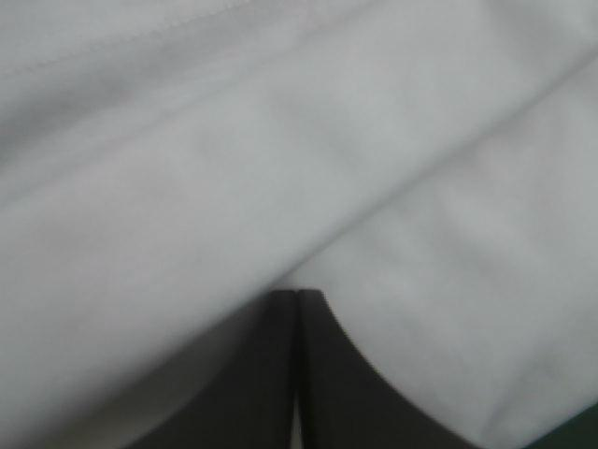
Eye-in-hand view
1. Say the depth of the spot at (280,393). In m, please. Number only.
0.073
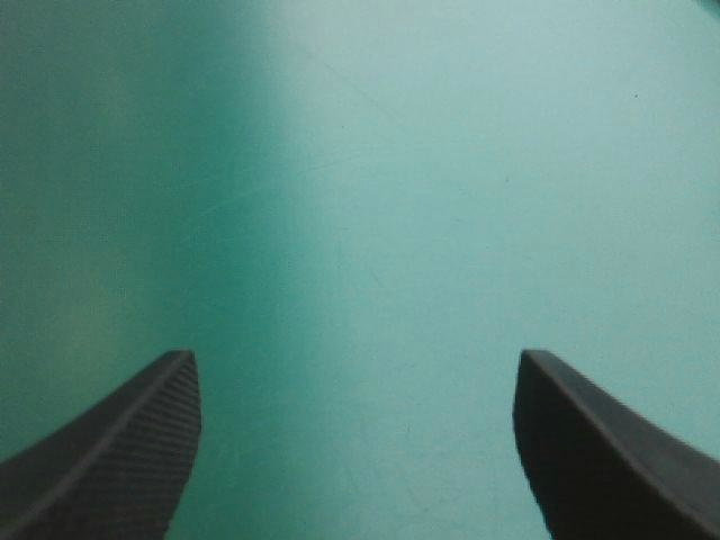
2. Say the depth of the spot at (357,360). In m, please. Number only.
0.281
